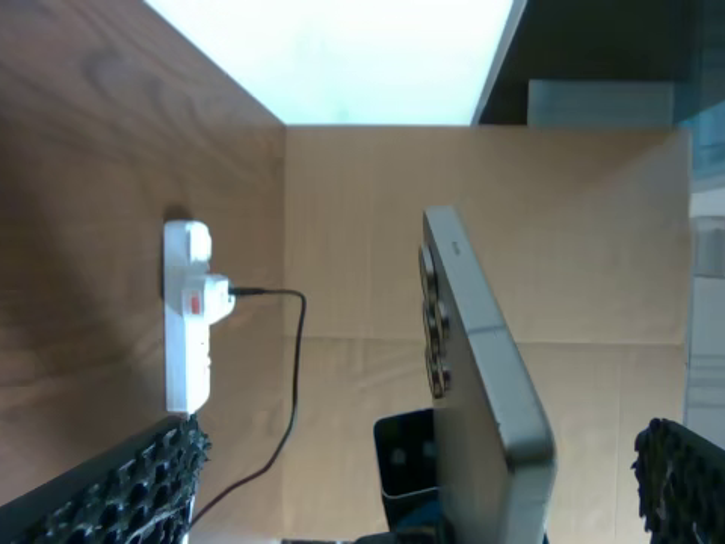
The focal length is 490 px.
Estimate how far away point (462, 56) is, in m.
0.61
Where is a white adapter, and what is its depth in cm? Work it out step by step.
Location: (198, 299)
Endpoints: (199, 222), (199, 408)
Apparent size = 408 - 222 = 186 px
Actual size ≈ 20.9 cm
Depth = focal length · actual size / apparent size = 490 · 20.9 / 186 = 55.1 cm
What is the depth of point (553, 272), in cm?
93.3
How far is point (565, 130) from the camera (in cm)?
92.1
